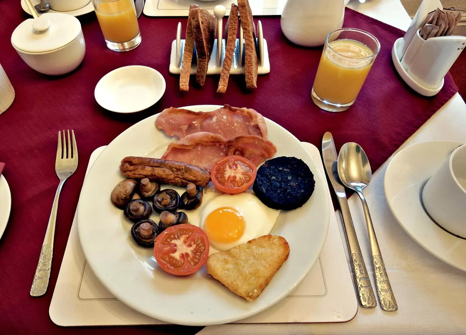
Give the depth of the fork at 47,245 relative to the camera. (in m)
0.407 m
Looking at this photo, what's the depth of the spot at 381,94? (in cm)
57.0 cm
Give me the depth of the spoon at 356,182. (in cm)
45.4 cm
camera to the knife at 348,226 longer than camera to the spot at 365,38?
no
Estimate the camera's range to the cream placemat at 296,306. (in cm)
37.3 cm
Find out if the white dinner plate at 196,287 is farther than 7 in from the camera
yes
